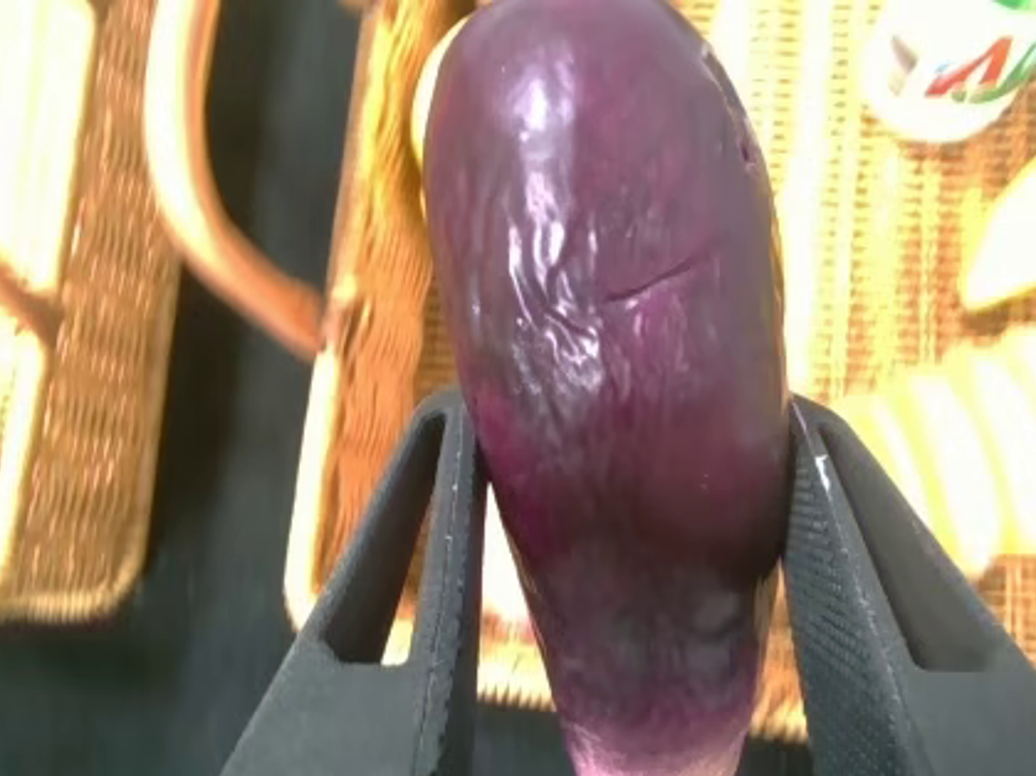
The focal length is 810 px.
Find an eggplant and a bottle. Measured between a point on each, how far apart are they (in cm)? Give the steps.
Eggplant: pixel (597, 174), depth ≈ 8.8 cm
Bottle: pixel (953, 53), depth ≈ 22.4 cm
Offset across the image ≈ 13.4 cm
Depth offset = 22.4 - 8.8 = 13.6 cm
Straight-line distance = sqrt(offset across the image^2 + depth offset^2) = sqrt(13.4^2 + 13.6^2) = 19.1 cm
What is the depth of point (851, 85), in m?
0.28
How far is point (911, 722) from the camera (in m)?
0.08
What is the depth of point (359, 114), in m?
0.23
